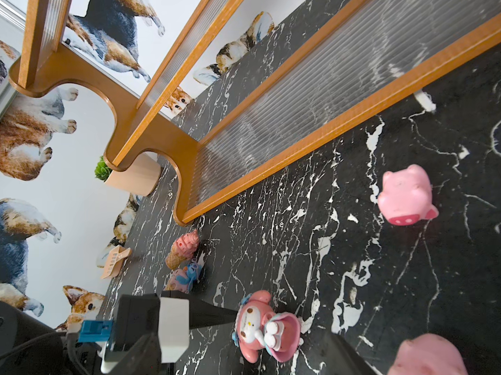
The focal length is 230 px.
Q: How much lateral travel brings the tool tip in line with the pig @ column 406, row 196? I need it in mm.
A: 114 mm right
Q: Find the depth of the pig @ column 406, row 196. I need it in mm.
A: 163 mm
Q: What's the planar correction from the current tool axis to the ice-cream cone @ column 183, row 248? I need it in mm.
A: 97 mm left, 130 mm down
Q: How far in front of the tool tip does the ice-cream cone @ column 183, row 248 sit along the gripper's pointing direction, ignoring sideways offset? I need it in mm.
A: 252 mm
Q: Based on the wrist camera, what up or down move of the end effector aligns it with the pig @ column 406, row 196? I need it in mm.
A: 24 mm up
